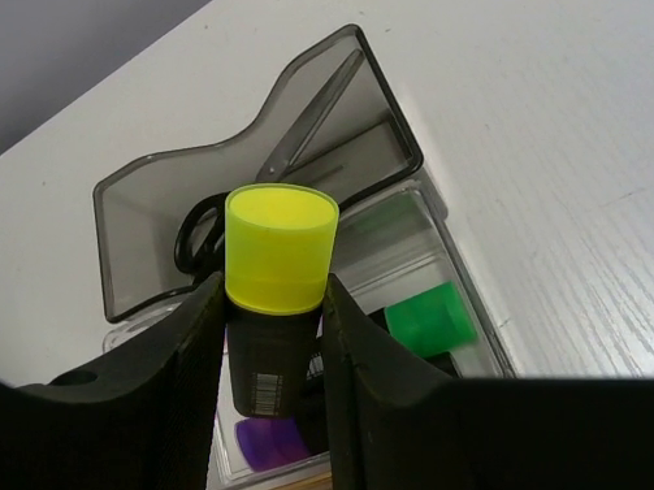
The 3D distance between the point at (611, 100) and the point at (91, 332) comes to 318 mm.
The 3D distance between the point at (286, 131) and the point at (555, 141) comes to 124 mm.
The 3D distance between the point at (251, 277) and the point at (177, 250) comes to 190 mm.
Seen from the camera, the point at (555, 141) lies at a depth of 233 mm.
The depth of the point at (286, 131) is 250 mm.
